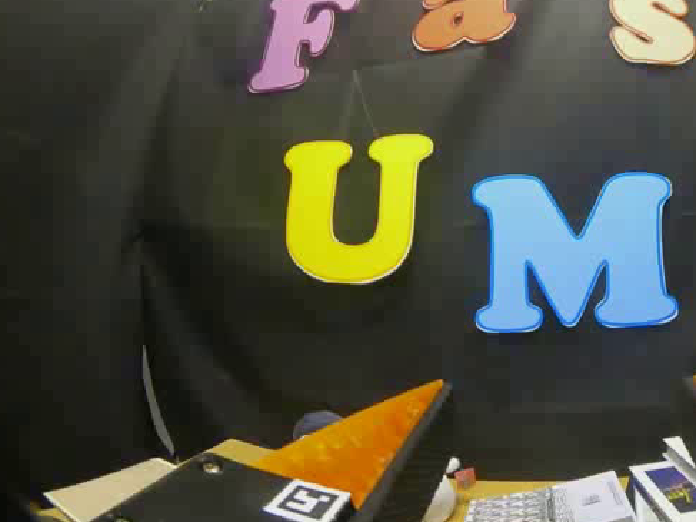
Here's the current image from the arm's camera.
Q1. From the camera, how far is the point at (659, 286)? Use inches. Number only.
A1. 25.1

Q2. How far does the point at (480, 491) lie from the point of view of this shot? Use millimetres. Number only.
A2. 717

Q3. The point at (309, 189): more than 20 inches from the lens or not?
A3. Yes.

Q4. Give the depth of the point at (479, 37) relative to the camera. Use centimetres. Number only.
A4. 82.6

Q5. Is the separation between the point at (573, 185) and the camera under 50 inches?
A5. Yes.

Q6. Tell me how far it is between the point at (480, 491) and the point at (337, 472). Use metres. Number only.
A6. 0.757

